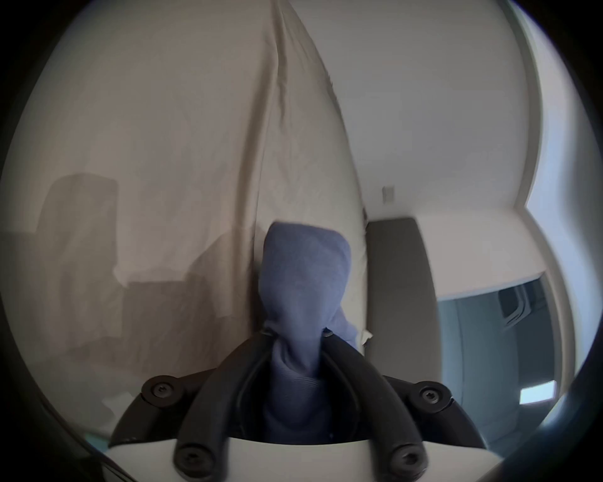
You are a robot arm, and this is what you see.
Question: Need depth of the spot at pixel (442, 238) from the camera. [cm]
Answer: 131cm

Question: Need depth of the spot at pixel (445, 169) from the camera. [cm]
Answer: 109cm

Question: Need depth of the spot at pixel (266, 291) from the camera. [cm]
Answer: 10cm

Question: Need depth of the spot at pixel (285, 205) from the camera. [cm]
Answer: 20cm

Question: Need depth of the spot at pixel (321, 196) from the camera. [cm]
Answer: 36cm

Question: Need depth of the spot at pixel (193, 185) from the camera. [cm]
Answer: 10cm

